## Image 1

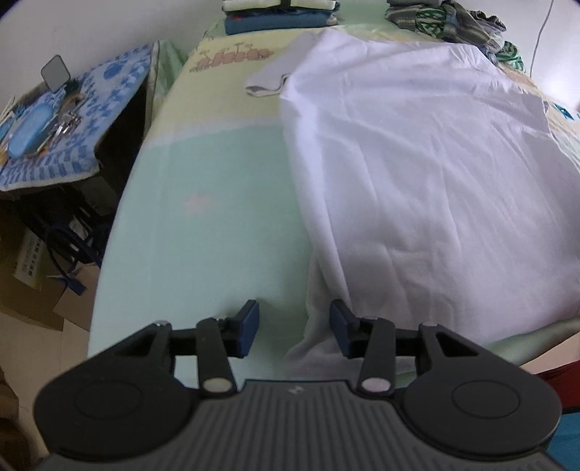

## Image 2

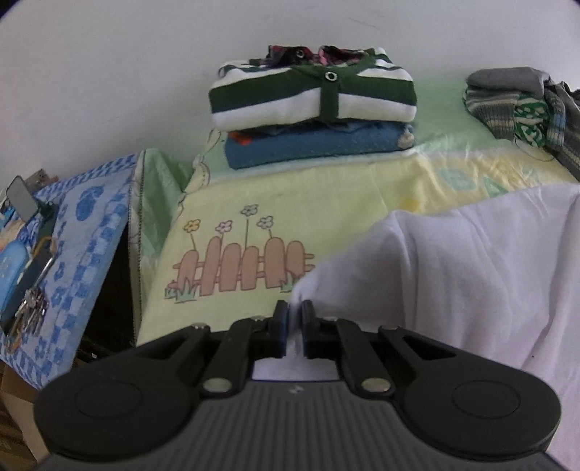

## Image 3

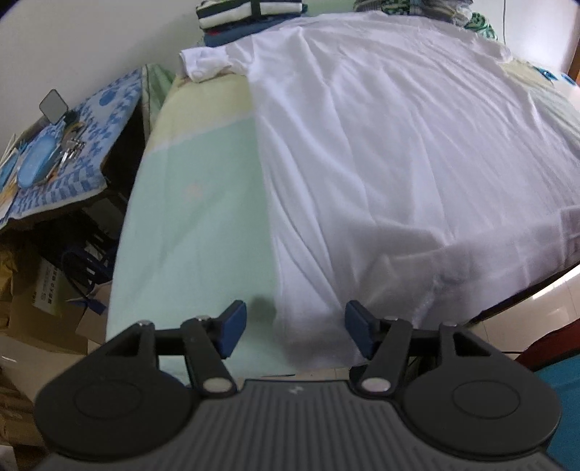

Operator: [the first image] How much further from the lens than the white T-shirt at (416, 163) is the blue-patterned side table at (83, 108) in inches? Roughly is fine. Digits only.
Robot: 6
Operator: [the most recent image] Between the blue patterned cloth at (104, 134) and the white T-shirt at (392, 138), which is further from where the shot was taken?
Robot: blue patterned cloth
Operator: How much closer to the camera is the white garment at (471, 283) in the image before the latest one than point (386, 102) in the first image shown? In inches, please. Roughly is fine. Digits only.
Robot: 5
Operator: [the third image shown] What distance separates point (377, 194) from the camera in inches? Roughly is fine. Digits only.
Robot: 8
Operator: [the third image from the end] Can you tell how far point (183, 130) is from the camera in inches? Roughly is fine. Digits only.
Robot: 10
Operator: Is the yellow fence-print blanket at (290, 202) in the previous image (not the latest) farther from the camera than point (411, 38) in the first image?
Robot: No.
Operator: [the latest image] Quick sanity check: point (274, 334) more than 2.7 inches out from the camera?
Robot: Yes.
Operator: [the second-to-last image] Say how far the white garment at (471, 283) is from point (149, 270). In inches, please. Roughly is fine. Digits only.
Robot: 16
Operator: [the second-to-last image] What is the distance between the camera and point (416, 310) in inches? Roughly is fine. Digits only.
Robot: 6
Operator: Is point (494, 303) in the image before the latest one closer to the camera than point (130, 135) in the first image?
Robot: Yes.
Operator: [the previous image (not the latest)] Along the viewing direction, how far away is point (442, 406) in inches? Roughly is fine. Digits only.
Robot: 2
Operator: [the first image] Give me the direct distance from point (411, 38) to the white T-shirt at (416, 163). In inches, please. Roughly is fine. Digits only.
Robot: 17
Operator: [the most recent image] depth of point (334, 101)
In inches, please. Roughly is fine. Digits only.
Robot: 11
